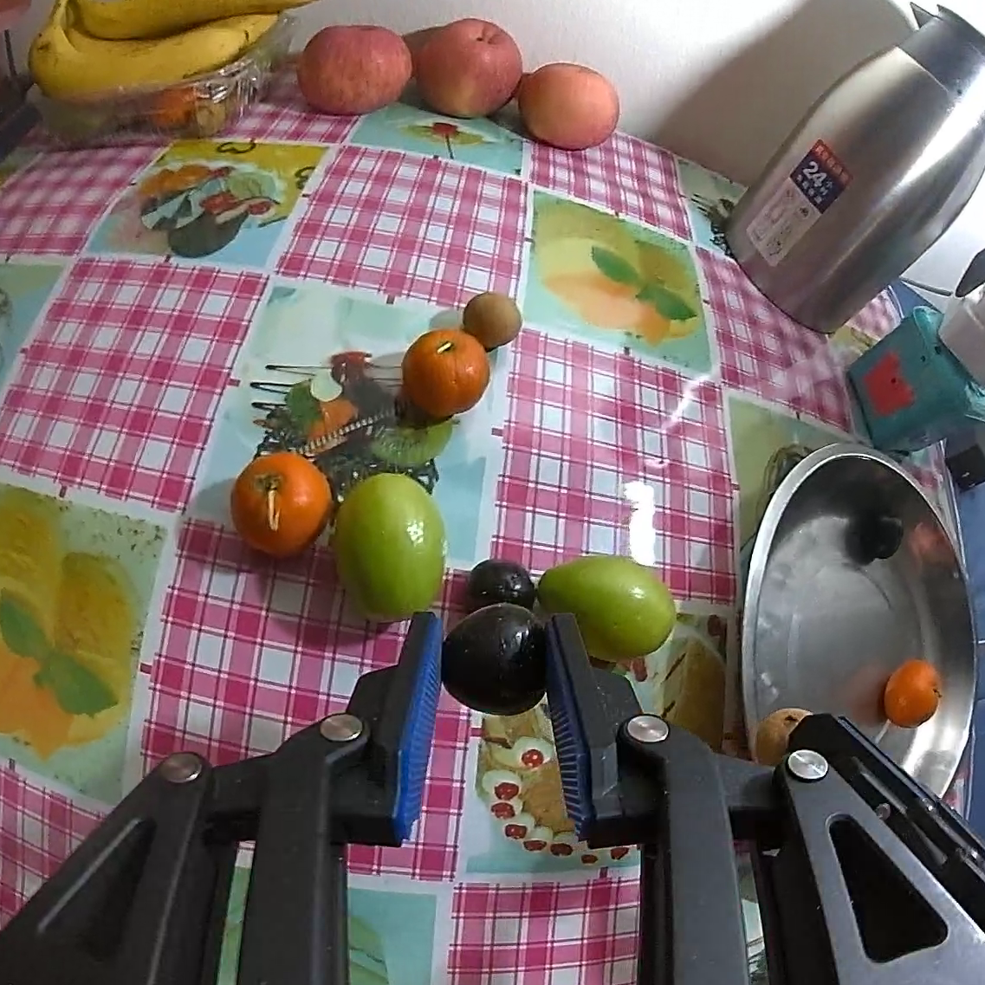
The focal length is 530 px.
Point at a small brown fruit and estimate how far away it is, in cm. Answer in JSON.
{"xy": [491, 320], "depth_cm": 22.9}
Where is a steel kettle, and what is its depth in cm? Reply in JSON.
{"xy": [885, 172], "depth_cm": 21.0}
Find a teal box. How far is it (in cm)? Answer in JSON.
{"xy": [911, 389], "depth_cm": 26.2}
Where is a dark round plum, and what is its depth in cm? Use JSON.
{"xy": [495, 659], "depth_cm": 11.6}
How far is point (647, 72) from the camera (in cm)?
31.1
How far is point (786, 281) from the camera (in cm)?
30.9
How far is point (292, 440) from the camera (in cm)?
20.7
